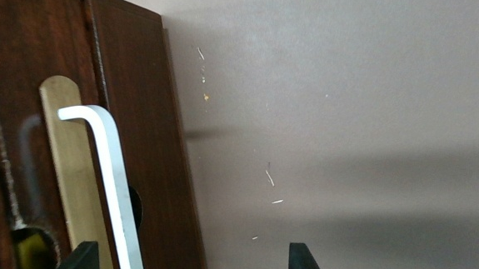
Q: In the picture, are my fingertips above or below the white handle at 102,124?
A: below
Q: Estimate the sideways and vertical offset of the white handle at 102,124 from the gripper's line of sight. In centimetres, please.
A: 5.5 left, then 6.2 up
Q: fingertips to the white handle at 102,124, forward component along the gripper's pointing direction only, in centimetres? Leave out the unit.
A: 2.7
